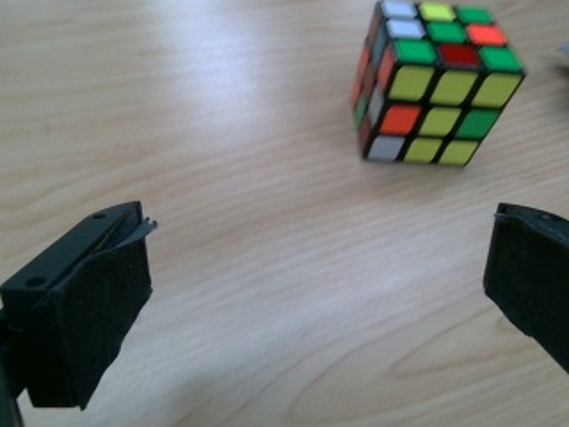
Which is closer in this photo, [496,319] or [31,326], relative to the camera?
[31,326]

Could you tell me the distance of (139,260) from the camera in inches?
3.42

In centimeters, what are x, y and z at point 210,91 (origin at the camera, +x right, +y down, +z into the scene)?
(-4.4, -7.2, 22.8)

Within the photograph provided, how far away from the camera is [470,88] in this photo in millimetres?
168

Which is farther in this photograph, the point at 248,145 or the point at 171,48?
the point at 171,48

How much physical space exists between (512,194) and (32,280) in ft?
0.683

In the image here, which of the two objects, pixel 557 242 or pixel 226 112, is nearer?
pixel 557 242

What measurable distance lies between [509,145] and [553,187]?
33 mm

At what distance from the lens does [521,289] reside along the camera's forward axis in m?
0.085

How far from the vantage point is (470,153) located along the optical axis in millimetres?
198

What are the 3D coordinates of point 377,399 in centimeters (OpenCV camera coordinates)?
(3.2, 6.4, 13.4)

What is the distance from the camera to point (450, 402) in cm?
13.5

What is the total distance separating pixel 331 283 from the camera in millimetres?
159

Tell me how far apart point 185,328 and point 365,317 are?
0.227ft

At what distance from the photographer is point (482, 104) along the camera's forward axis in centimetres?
17.4

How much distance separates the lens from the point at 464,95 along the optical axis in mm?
171

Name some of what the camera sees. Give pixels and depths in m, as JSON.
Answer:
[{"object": "scrambled colour cube", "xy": [434, 80], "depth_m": 0.165}]

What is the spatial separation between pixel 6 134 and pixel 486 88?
23.2cm
